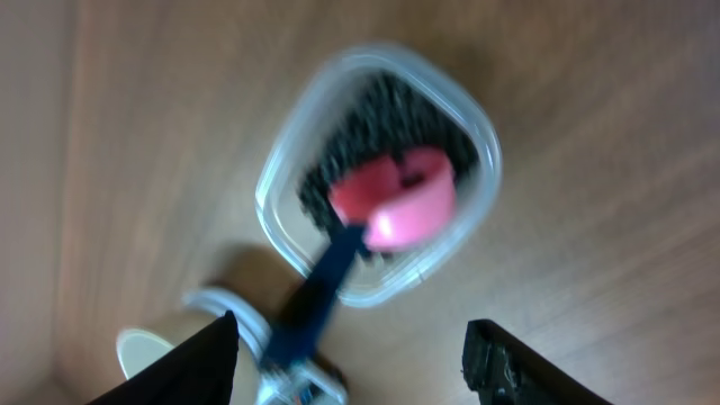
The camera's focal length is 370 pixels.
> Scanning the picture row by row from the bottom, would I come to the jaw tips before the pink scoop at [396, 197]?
yes
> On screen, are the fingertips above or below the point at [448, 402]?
above
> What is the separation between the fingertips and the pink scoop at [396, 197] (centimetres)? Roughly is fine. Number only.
13
